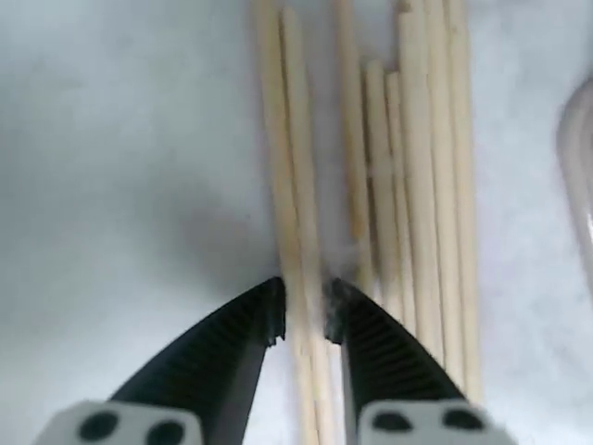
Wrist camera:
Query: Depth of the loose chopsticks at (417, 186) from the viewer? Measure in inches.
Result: 5.1 in
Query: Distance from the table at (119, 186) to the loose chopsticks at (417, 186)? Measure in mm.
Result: 88 mm
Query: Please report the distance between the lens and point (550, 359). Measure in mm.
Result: 147 mm
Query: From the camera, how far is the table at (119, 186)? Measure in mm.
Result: 121 mm
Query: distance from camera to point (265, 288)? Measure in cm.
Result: 12.2 cm
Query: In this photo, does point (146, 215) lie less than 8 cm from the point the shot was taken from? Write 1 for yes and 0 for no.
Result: 0
